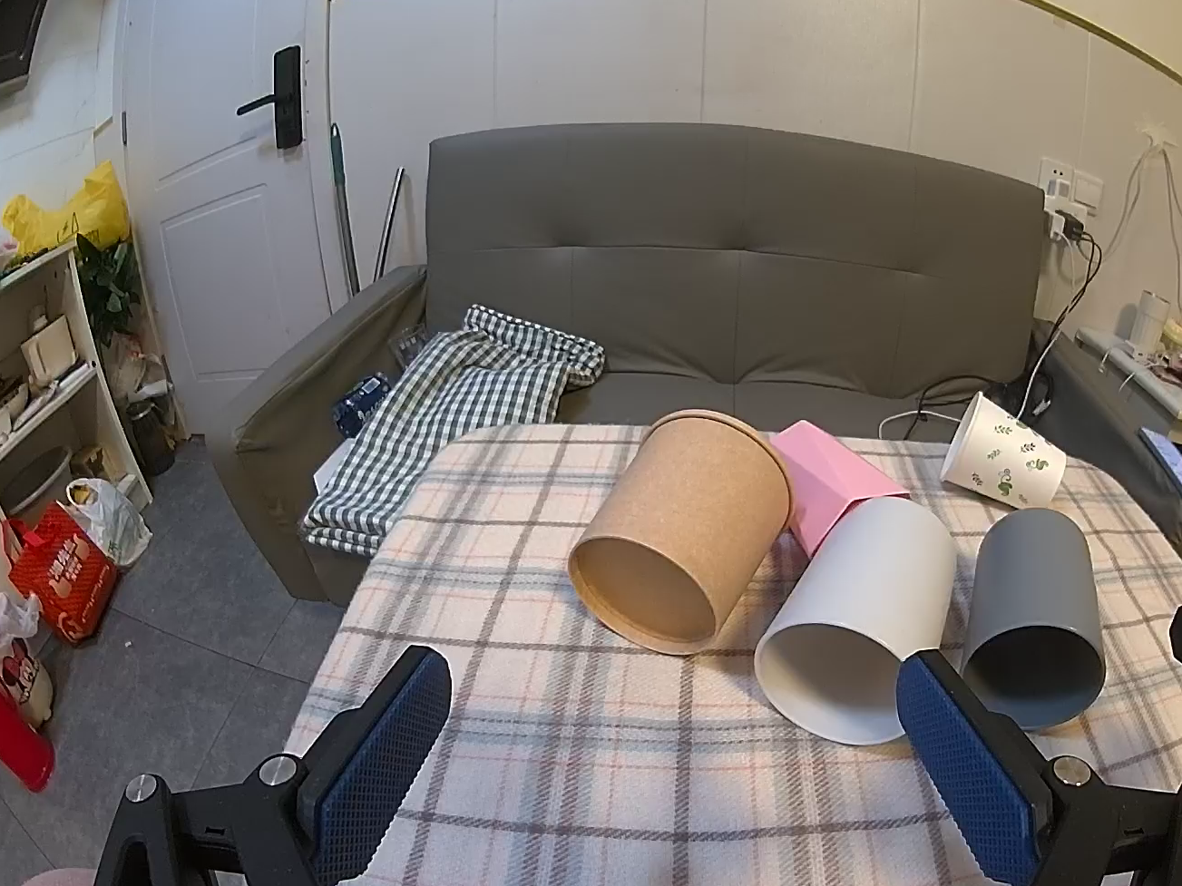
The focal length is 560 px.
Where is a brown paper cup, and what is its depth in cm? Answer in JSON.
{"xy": [659, 593], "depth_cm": 25.5}
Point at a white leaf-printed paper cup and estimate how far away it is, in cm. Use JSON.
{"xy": [997, 458], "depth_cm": 33.2}
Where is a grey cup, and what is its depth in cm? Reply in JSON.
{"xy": [1032, 642], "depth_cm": 24.2}
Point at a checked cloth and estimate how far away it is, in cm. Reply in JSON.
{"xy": [493, 372], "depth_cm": 78.2}
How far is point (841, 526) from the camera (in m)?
0.246
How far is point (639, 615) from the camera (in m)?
0.261
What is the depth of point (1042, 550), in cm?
22.4
